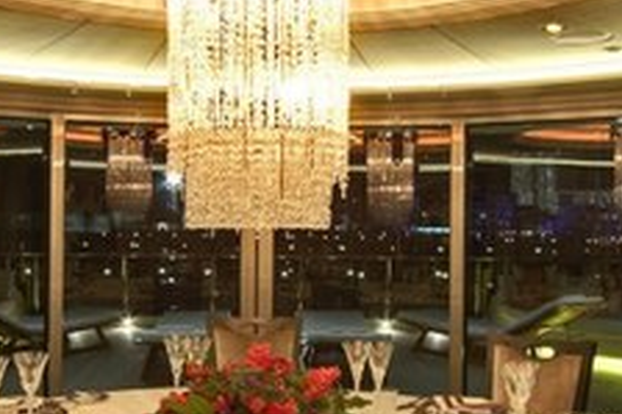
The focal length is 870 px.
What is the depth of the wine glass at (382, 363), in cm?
285.0
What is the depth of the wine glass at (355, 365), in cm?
289.0
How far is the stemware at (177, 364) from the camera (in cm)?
290.3
